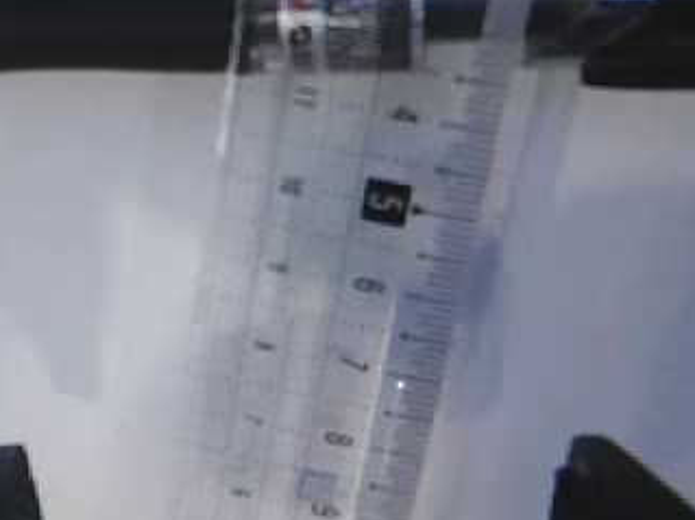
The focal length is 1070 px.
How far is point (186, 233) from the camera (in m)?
0.13
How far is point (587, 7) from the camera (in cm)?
11.1
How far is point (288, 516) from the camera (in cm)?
13.8
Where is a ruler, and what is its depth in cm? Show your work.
Location: (360, 179)
Edges: (203, 265), (460, 302)
Apparent size = √((460 − 203)² + (302 − 265)²) = 260 px
True size ≈ 3.2 cm
Depth = focal length × true size / apparent size = 1070 × 3.2 / 260 = 13.2 cm
